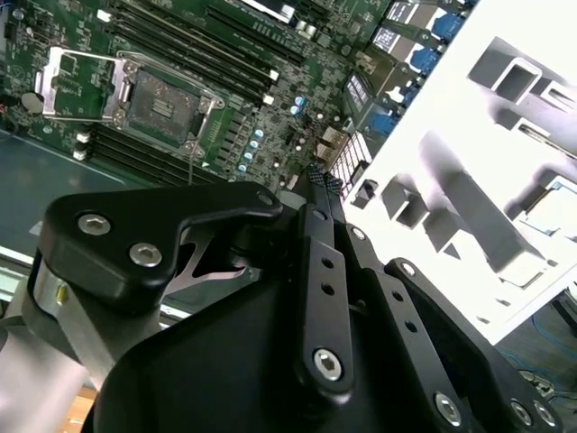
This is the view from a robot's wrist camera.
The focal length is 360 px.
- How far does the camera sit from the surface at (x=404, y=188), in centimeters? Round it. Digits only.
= 39
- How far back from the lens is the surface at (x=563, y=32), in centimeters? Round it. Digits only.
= 30
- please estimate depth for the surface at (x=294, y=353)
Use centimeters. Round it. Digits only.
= 6
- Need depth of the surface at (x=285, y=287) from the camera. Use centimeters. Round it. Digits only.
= 9
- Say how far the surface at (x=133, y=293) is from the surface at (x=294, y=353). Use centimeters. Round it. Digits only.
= 3
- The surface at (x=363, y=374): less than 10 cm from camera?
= yes
